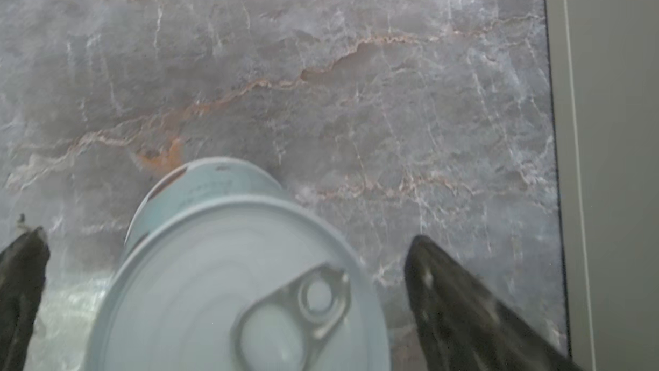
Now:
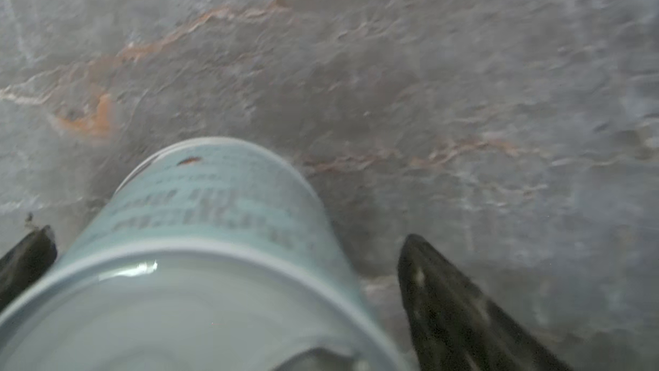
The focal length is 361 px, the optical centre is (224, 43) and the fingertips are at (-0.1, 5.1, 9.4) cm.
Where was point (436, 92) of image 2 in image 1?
[402, 143]
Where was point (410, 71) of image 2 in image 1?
[386, 128]
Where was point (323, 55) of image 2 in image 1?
[331, 115]
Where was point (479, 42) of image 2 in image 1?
[427, 110]
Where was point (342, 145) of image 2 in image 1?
[343, 179]
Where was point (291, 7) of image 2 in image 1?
[310, 81]
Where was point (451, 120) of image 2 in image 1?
[411, 162]
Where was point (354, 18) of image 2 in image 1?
[350, 90]
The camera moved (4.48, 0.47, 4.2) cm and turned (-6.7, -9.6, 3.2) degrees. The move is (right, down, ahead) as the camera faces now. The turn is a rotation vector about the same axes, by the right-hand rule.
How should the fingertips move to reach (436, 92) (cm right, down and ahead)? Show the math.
Same point in image 1: (402, 143)
Lens distortion: small
With the camera's turn undone = (402, 143) rotated by (6.7, 9.6, -3.2) degrees = (484, 94)
Shift in x = 484 - 436 = 48 px
Pixels from centre = 484 - 224 = 260 px
Depth = (focal length × move right - pixels from centre × move ahead) / shift = (361 × 4.48 - 260 × 4.2) / 48 = (1617.28 - 1092) / 48 = 525.28 / 48 = 10.9 cm
Right of the camera = (x - centre x) × depth / focal length = (436 - 224) × 10.9 / 361 = 6.4 cm
Down from the camera = (y - centre y) × depth / focal length = (92 - 43) × 10.9 / 361 = 1.5 cm
From the fingertips = (right, down, depth) - fingertips = (6.4, 1.5, 10.9) - (-0.1, 5.1, 9.4) = (6.5, -3.6, 1.5) cm
Would closing now pinch that exact spot? no
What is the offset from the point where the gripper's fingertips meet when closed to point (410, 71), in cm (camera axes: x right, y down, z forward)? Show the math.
Same point in image 1: (386, 128)
Lens distortion: small
With the camera's turn undone = (386, 128) rotated by (6.7, 9.6, -3.2) degrees = (465, 79)
Shift in x = 465 - 410 = 55 px
Pixels from centre = 465 - 224 = 241 px
Depth = (focal length × move right - pixels from centre × move ahead) / shift = (361 × 4.48 - 241 × 4.2) / 55 = (1617.28 - 1012.2) / 55 = 605.08 / 55 = 11.0 cm
Right of the camera = (x - centre x) × depth / focal length = (410 - 224) × 11.0 / 361 = 5.7 cm
Down from the camera = (y - centre y) × depth / focal length = (71 - 43) × 11.0 / 361 = 0.9 cm
From the fingertips = (right, down, depth) - fingertips = (5.7, 0.9, 11.0) - (-0.1, 5.1, 9.4) = (5.8, -4.2, 1.6) cm
Would closing now pinch that exact spot? no
